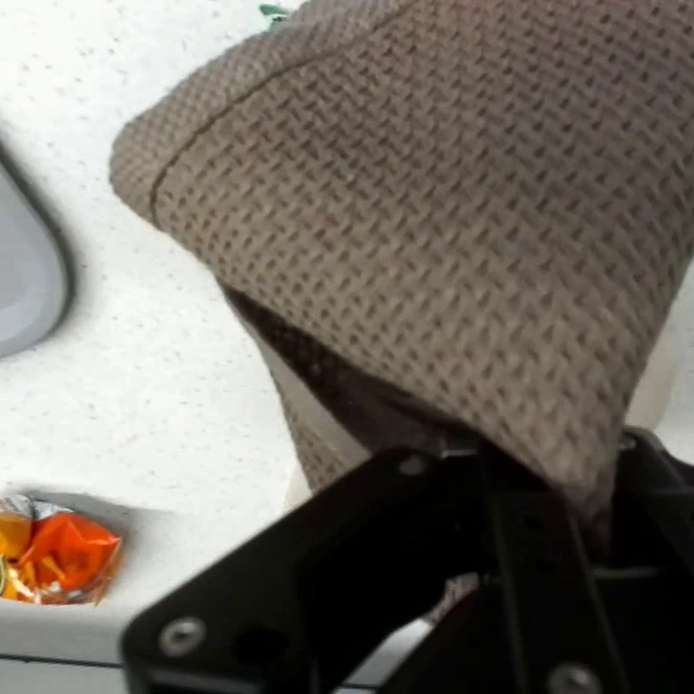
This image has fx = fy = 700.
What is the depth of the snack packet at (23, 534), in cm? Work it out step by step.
Actual size ≈ 6.8 cm
Edge pixels: (6, 597), (33, 499)
Apparent size = sqrt((33 - 6)^2 + (597 - 499)^2) = 102 px
Distance from the camera = focal length * actual size / apparent size = 700 * 6.8 / 102 = 46.7 cm
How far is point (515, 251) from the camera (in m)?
0.130
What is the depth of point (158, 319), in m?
0.396
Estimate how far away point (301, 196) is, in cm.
14.3
